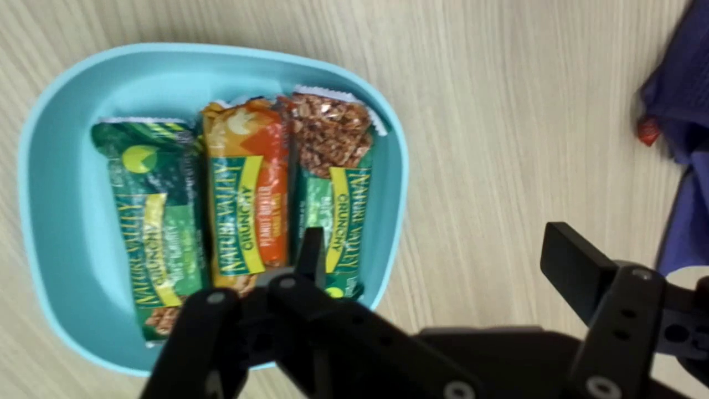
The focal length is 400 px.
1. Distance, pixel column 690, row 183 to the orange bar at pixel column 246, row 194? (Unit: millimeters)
363 millimeters
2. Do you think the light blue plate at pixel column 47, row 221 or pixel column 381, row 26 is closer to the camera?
the light blue plate at pixel column 47, row 221
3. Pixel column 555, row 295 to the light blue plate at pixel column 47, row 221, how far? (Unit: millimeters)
365 millimeters
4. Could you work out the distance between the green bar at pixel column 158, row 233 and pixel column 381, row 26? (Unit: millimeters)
159 millimeters
